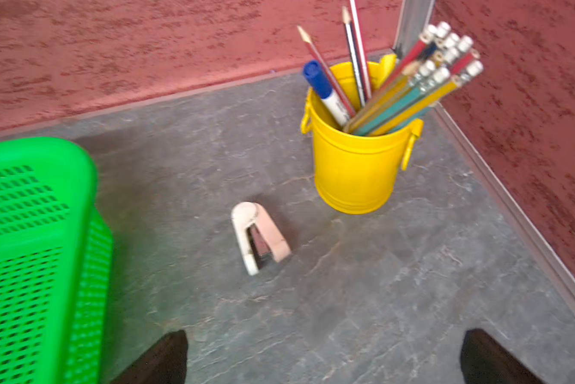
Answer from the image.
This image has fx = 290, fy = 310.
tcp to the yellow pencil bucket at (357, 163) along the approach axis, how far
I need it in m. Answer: I'd say 0.166 m.
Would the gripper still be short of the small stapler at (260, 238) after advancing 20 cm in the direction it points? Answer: nope
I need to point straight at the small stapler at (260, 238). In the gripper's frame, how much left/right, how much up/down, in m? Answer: Go 0.060 m left and 0.081 m down.
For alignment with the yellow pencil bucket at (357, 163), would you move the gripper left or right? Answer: Confirmed: right.
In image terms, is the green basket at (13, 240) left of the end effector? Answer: yep
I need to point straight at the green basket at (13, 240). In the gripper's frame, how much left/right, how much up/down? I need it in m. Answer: Move 0.316 m left and 0.092 m down.
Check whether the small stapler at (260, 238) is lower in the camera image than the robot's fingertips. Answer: Nope.
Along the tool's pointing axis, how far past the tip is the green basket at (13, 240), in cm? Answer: About 17.7 cm, forward only.
